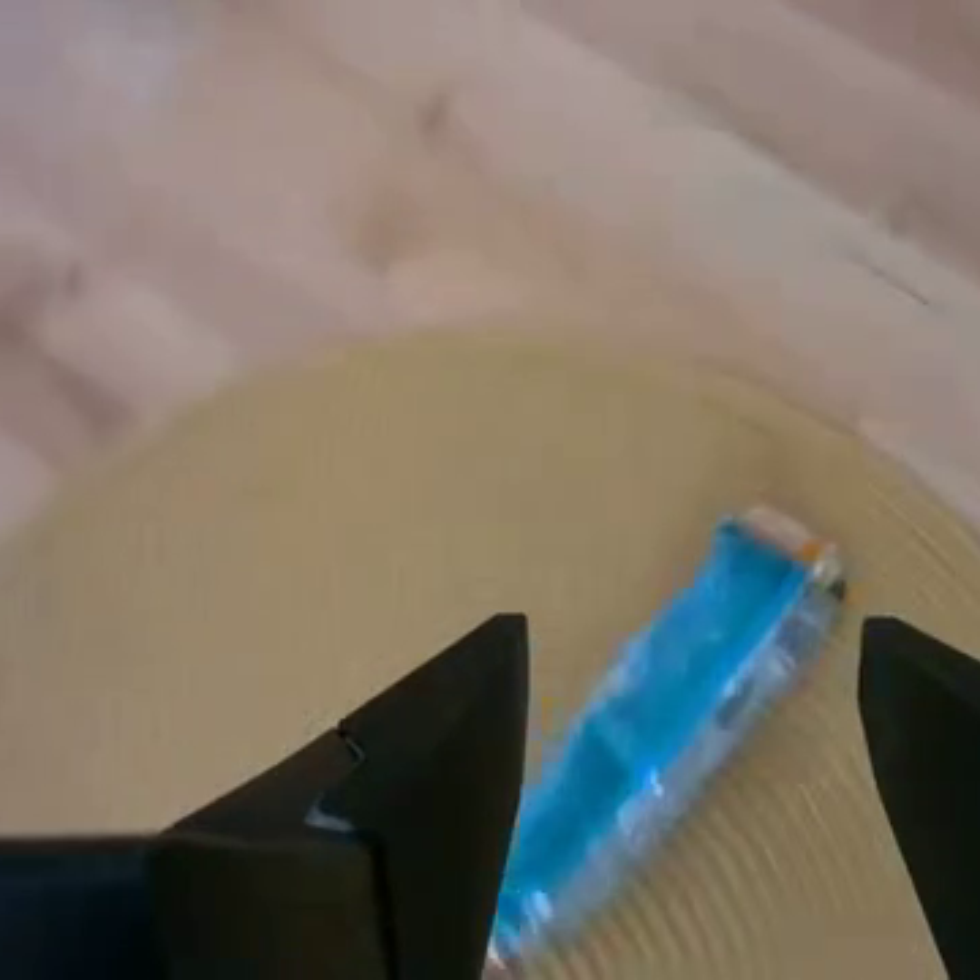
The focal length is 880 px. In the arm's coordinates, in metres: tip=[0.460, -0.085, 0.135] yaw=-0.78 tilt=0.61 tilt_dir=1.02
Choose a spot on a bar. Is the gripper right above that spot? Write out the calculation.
Bar: at (676, 720)
Spot straight below the gripper: (726, 680)
Offset right in the image ≈ -0.011 m
Offset up in the image ≈ -0.008 m
Image right, in the arm's axes = (cos(yaw), sin(yaw)) = (cos(-0.78), sin(-0.78)) = (0.711, -0.703)
Image up, in the arm's axes = (-sin(yaw), cos(yaw)) = (0.703, 0.711)
Move = offset right × image right + offset up × image up = -0.011 × (0.711, -0.703) + (-0.008) × (0.703, 0.711) = (-0.013, 0.002) m
Target = tip + move = (0.460, -0.085) + (-0.013, 0.002) = (0.447, -0.083) m
Distance to move = √((-0.013)² + 0.002²) = 0.013 m
Lined up (within 0.02 m)? 0.013 < 0.02, so yes
